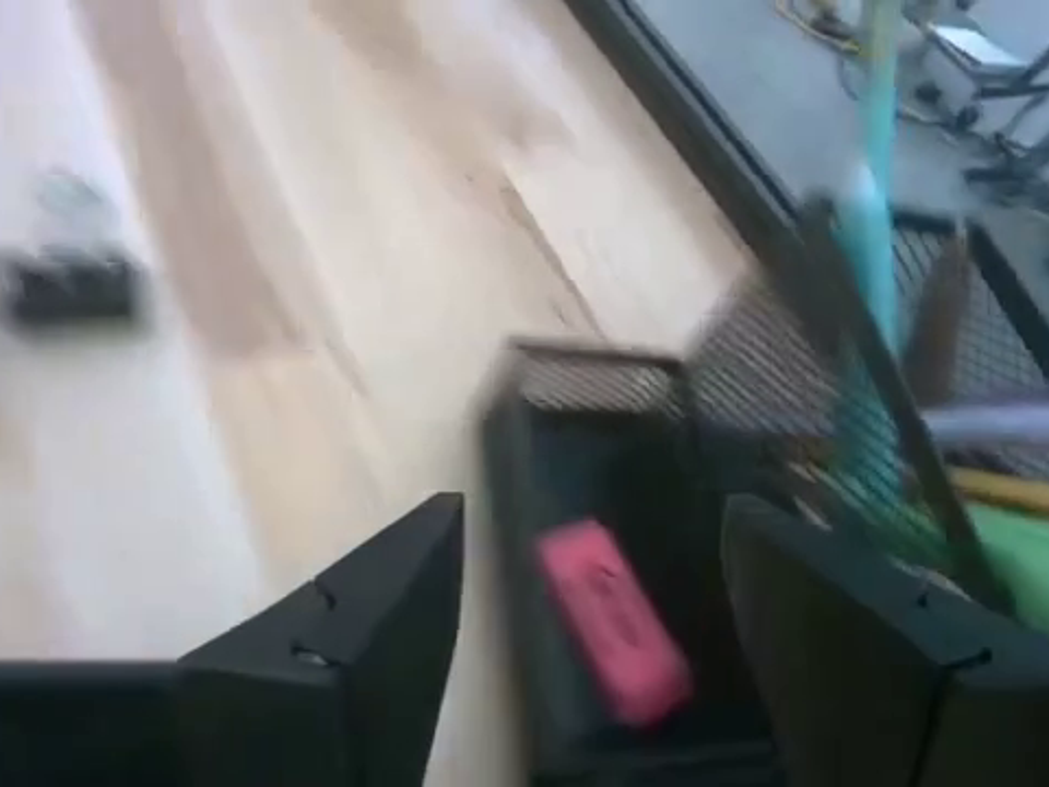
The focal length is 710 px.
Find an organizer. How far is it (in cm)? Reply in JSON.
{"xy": [746, 416], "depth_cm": 18.7}
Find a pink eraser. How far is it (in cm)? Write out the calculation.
Position in the image: (602, 626)
Edges: (565, 525), (664, 715)
Size in the image = sqrt((664 - 565)^2 + (715 - 525)^2) = 214 px
Physical size ≈ 5.5 cm
Distance from the camera = focal length * physical size / size in the image = 710 * 5.5 / 214 = 18.2 cm
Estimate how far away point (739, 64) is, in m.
2.13
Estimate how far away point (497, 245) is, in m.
0.25
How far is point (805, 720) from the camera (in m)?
0.08
